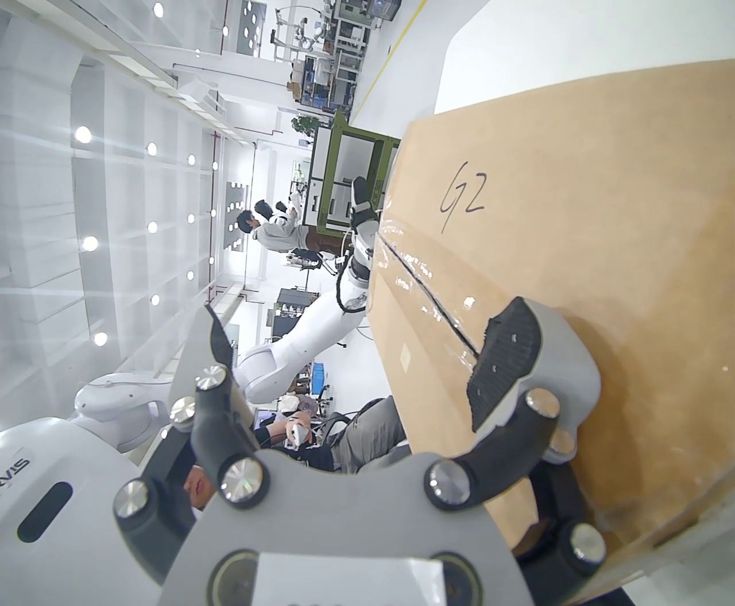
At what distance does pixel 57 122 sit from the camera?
3.20 metres

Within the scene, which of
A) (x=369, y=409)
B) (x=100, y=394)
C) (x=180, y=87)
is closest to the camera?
(x=100, y=394)

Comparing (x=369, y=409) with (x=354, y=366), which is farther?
(x=354, y=366)

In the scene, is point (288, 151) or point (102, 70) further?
point (288, 151)

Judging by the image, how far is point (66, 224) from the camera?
11.767ft

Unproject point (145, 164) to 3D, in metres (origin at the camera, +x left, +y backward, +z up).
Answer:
(3.674, -4.768, 2.335)

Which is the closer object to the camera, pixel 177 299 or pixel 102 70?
pixel 102 70

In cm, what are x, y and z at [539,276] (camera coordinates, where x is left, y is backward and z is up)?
(-8.1, -11.4, 0.8)

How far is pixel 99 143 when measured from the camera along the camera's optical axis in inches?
152.75

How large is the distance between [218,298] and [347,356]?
14.309 ft

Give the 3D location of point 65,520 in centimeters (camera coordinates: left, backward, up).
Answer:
(31.7, -27.3, -25.0)

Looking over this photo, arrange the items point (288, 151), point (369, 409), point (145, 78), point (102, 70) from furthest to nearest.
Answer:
point (288, 151), point (145, 78), point (102, 70), point (369, 409)

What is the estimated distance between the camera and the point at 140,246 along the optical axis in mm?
4970

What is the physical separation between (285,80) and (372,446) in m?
7.00

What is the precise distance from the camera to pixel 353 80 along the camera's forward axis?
5.71m

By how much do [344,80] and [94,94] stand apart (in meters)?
4.34

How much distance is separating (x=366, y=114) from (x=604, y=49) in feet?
15.62

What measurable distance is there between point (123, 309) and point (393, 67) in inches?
222.30

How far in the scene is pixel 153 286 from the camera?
17.749 ft

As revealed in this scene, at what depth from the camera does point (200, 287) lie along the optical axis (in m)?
6.71

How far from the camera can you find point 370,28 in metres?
4.42

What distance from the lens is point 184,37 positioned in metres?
4.73

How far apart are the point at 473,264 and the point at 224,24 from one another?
7.80m
